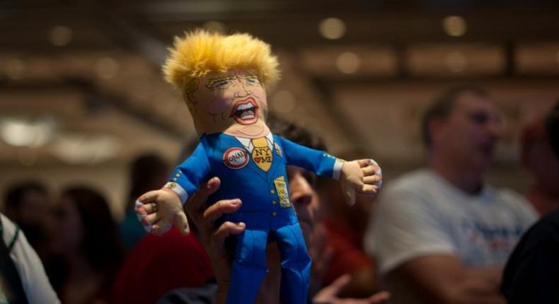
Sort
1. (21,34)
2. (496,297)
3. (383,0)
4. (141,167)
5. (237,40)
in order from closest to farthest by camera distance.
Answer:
(237,40) → (496,297) → (141,167) → (383,0) → (21,34)

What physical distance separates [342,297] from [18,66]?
298 inches

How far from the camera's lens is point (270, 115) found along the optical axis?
2.00 metres

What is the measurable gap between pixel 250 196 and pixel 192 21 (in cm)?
596

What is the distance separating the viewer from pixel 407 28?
7664mm

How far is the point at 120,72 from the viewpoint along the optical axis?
987 cm

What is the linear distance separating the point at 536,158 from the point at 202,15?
449 cm

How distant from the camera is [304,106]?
37.1 feet

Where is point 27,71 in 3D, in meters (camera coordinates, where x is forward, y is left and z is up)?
(9.98, 3.16, 1.02)

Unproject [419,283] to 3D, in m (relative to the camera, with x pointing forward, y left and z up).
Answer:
(2.81, -0.50, -0.47)

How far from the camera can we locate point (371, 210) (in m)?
3.84

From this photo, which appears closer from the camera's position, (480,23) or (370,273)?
(370,273)

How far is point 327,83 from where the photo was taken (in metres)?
10.3

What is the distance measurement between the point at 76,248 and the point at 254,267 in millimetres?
2032

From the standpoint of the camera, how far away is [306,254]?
1478mm

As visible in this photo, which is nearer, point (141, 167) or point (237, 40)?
point (237, 40)

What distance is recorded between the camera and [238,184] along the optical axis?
1.41 m

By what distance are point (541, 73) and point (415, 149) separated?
5.51 meters

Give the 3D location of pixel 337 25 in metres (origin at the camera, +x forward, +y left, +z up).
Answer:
(7.61, -0.56, 1.21)

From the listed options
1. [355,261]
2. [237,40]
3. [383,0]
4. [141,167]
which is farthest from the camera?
[383,0]

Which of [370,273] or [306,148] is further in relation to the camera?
[370,273]

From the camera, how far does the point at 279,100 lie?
11094 mm

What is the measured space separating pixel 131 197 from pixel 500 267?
184 cm
